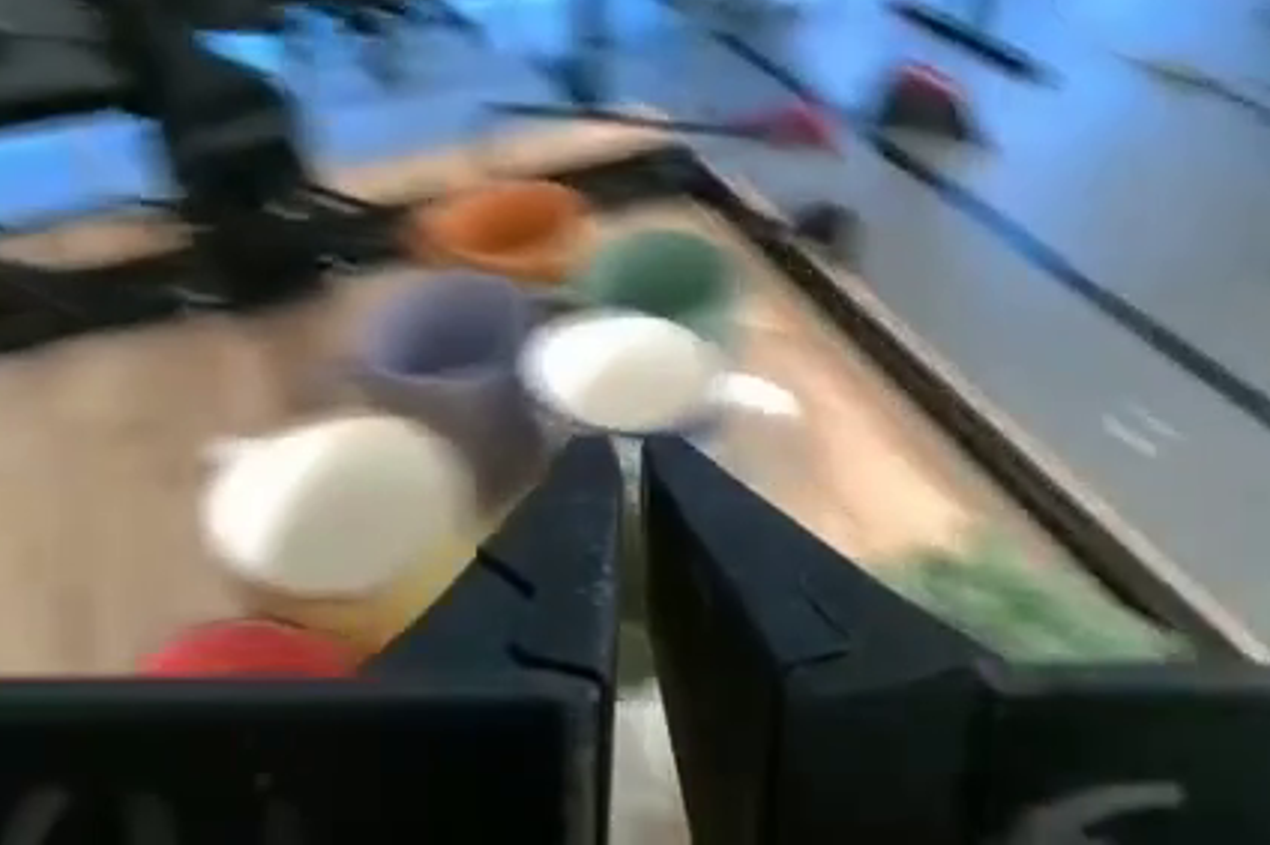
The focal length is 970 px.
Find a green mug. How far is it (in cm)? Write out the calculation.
Location: (660, 274)
Edge pixels: (595, 255), (738, 299)
Size in the image = sqrt((738 - 595)**2 + (299 - 255)**2) = 150 px
Real size ~ 8.1 cm
Depth = focal length * real size / size in the image = 970 * 8.1 / 150 = 52.4 cm
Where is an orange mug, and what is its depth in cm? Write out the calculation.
Location: (507, 229)
Edge pixels: (414, 232), (588, 232)
Size in the image = 588 - 414 = 174 px
Real size ~ 9.8 cm
Depth = focal length * real size / size in the image = 970 * 9.8 / 174 = 54.6 cm
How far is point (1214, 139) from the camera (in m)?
2.648
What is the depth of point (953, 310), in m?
2.090
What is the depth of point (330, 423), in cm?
38.8
